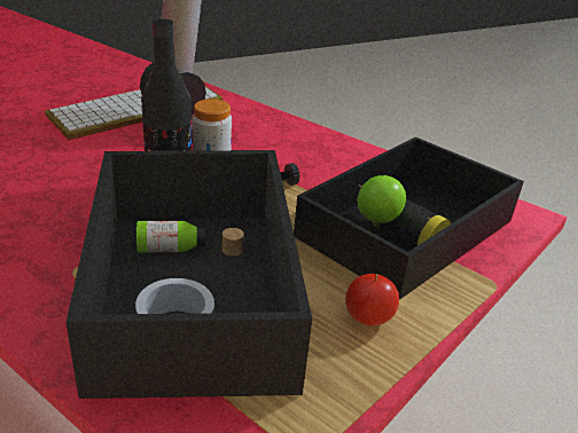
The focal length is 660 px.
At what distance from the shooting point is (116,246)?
970 mm

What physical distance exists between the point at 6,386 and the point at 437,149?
1.262 meters

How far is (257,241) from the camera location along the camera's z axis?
1.009 m

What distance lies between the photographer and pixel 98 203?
2.802 feet

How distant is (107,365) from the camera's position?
70.3 centimetres

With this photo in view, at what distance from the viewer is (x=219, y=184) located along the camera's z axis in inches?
40.15

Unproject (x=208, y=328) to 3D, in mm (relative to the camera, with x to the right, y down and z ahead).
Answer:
(-86, 119, 689)

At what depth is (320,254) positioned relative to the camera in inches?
39.25

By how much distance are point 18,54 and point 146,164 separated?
864 mm

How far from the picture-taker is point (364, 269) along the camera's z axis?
0.949m

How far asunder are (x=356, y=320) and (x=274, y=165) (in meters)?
0.260

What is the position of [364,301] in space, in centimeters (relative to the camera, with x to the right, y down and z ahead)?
(9.4, 10.8, 83.9)

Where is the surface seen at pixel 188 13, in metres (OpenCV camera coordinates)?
(-0.178, -0.360, 1.163)

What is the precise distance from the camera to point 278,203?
888 mm

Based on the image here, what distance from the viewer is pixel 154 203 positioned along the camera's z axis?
1023mm
